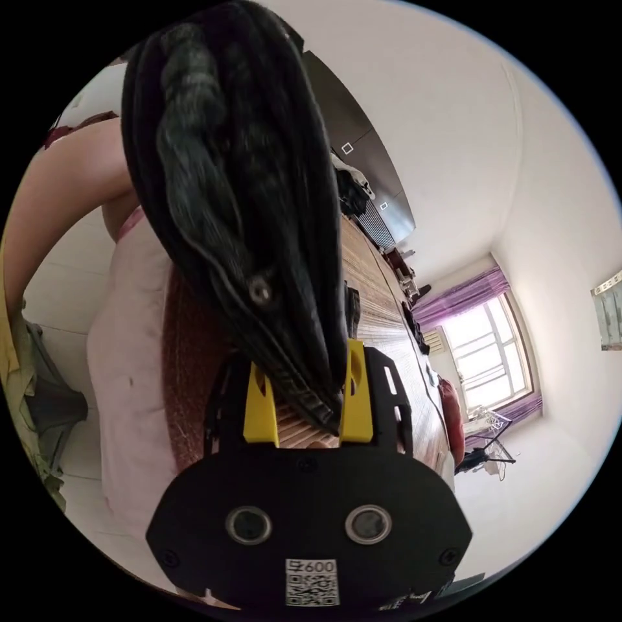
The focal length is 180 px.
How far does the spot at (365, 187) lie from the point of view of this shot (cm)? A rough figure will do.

100 cm

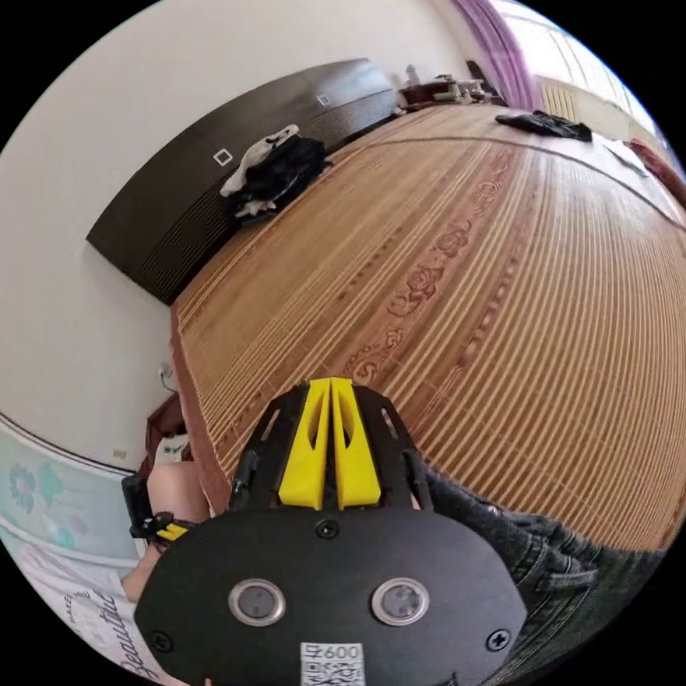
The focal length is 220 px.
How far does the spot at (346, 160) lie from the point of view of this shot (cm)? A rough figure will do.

80 cm

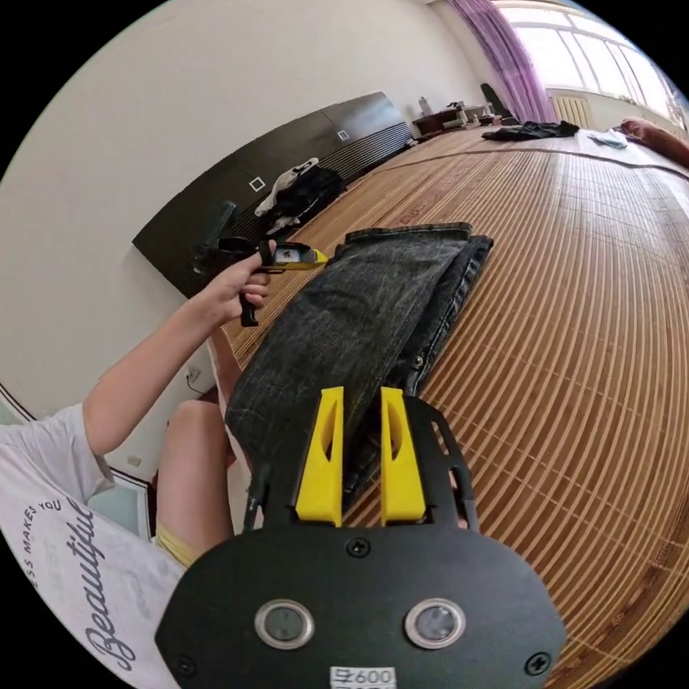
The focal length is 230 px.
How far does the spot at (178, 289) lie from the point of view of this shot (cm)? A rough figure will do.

127 cm

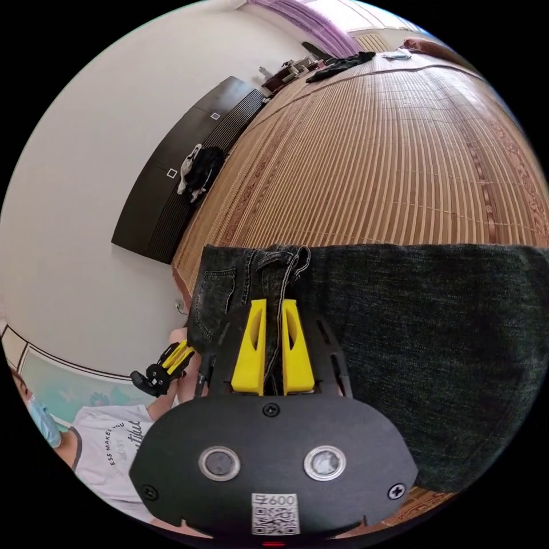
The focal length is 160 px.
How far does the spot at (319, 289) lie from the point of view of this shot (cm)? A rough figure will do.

21 cm

